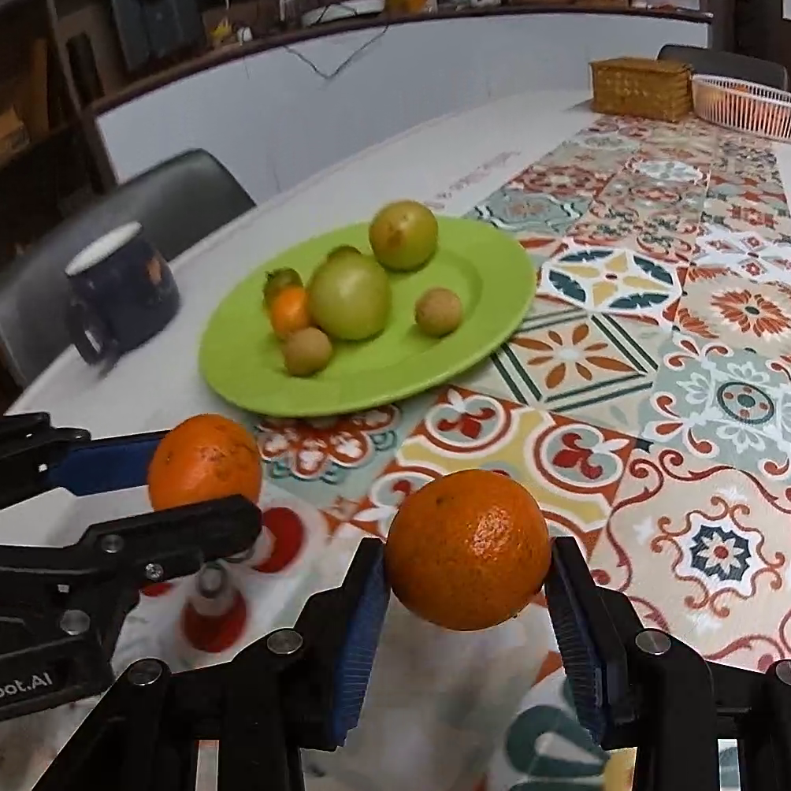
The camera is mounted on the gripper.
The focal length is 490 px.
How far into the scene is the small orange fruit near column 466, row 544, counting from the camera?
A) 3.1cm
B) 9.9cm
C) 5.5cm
B
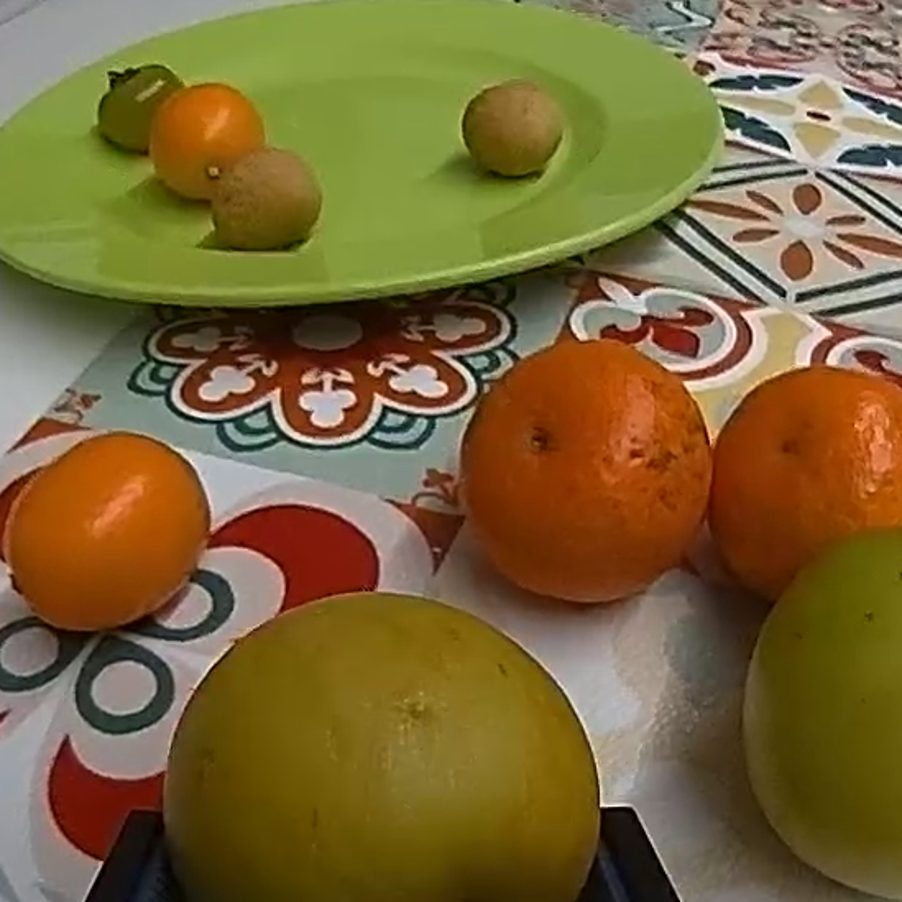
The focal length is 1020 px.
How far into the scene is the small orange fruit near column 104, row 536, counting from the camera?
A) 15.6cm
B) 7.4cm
A
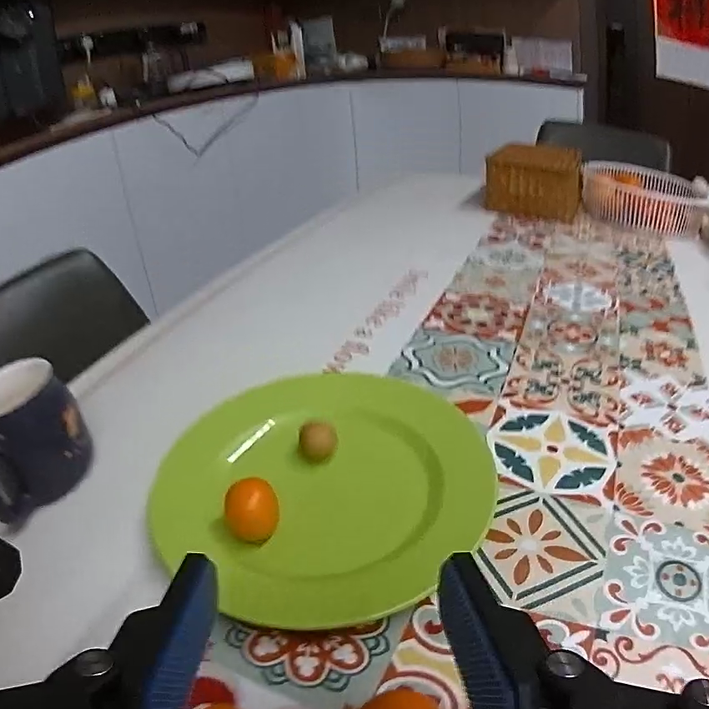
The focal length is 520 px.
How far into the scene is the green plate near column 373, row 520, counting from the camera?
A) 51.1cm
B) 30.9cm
B
